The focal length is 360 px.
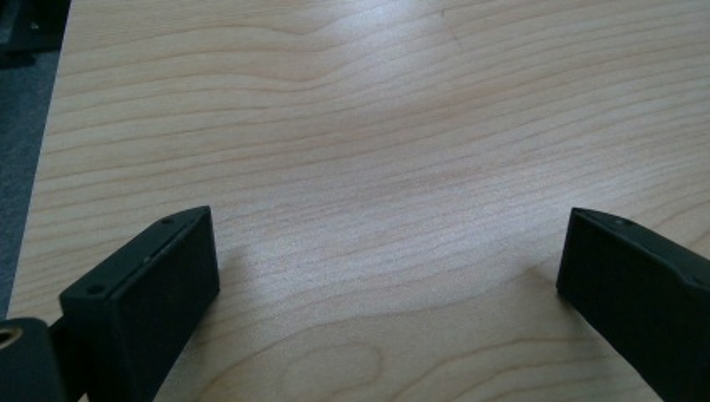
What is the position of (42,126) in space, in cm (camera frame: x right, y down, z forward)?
(-83.1, -19.9, 95.8)

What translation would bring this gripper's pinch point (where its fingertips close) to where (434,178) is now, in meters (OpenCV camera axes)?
(0.015, -0.015, 0.001)

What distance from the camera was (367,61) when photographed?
0.136m

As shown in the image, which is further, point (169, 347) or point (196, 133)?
point (196, 133)

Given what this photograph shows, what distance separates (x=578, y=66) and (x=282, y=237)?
125 mm

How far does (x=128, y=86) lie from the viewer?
13.2cm

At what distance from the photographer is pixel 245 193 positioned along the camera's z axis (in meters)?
0.113

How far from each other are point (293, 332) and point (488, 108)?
9.7 cm

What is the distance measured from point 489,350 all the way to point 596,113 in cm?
9.1

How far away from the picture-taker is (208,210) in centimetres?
8.4

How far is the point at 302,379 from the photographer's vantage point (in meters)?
0.090

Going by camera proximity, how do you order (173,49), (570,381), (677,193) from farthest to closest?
(173,49) > (677,193) > (570,381)

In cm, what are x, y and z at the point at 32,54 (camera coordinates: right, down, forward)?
(-96.7, -44.0, 108.3)

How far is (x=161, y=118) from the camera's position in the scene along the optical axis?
12.5cm

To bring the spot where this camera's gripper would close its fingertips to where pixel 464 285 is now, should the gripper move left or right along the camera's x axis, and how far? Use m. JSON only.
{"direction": "right", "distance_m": 0.021}

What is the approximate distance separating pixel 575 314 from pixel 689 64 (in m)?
0.112

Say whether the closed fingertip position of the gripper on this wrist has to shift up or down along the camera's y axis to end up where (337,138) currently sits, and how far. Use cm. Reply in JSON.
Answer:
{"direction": "up", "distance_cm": 2.8}

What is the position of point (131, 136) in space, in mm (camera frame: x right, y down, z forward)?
(-76, -22, 122)

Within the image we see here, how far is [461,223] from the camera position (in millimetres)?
108

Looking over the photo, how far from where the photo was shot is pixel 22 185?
88.3cm

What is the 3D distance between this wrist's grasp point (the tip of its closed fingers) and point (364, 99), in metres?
0.046

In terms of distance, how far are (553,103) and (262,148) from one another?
0.336 feet

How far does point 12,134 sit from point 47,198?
117.3cm

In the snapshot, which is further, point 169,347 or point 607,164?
point 607,164

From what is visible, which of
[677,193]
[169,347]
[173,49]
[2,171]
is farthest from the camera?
[2,171]

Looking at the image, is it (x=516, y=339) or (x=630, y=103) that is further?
(x=630, y=103)

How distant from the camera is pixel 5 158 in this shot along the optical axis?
3.008ft
